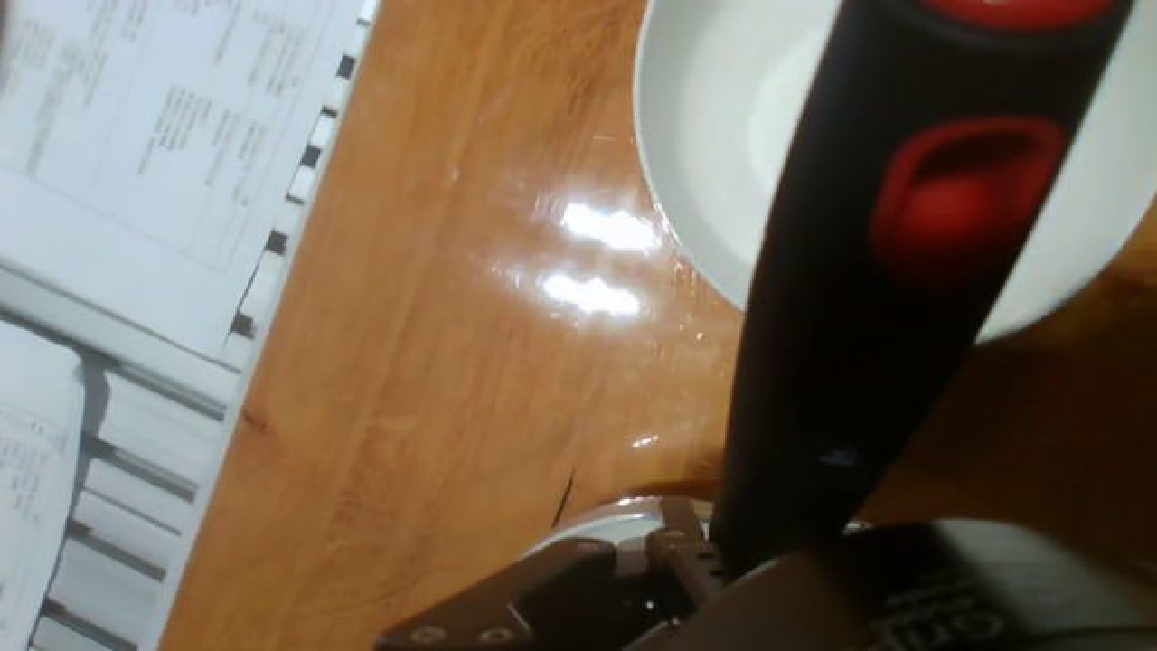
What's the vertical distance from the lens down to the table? 37.9 centimeters
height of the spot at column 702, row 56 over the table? 3.3 centimeters
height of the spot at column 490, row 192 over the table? 0.0 centimeters
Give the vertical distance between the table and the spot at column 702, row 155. 2.5 centimeters
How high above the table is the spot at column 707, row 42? 3.4 centimeters
